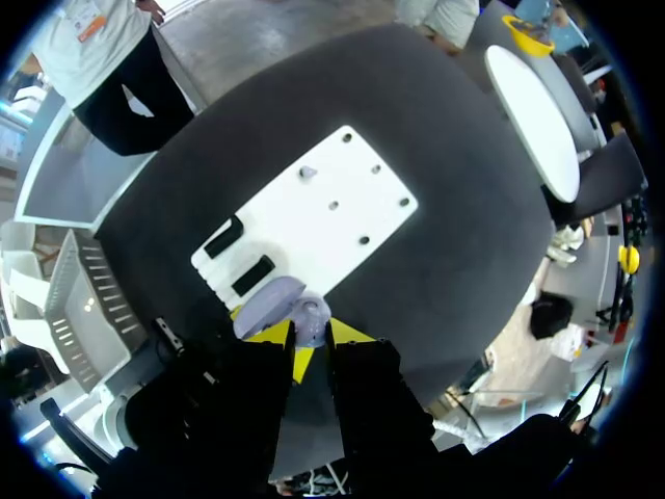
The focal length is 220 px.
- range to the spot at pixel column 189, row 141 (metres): 0.278
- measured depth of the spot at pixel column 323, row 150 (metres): 0.284
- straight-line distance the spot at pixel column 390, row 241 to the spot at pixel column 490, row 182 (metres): 0.243
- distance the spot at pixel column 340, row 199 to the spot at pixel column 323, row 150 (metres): 0.073
